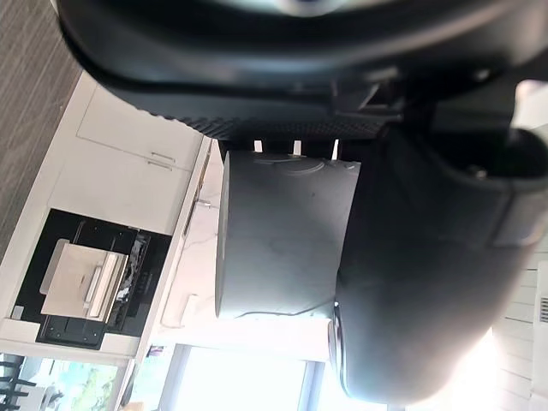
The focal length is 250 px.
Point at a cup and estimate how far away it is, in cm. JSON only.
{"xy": [282, 231], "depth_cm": 7.9}
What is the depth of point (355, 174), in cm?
8.8
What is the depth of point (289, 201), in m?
0.08
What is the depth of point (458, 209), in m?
0.04
